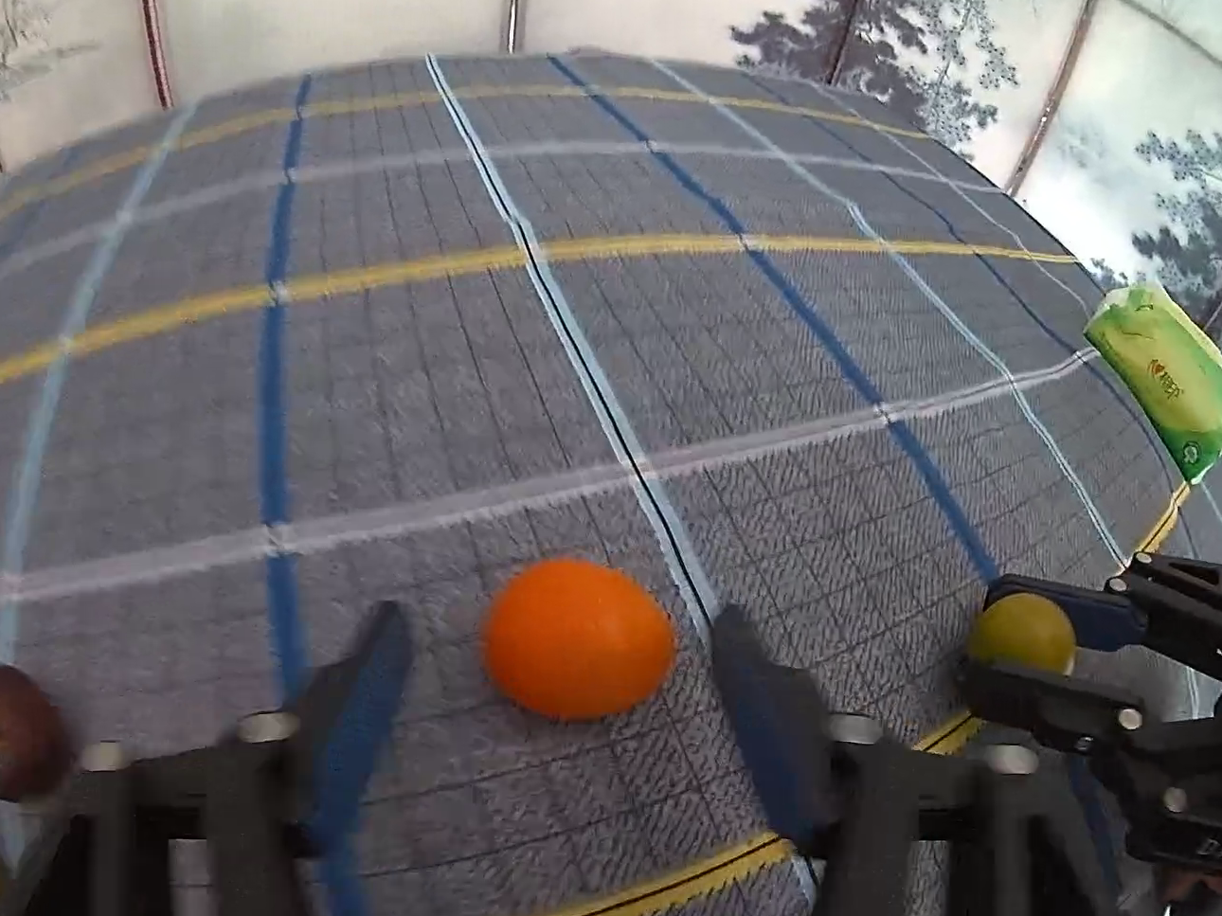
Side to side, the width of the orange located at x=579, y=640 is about 3.9 cm.
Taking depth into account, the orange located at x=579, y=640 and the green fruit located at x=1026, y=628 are 11.9 cm apart.
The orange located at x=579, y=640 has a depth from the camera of 10.8 cm.
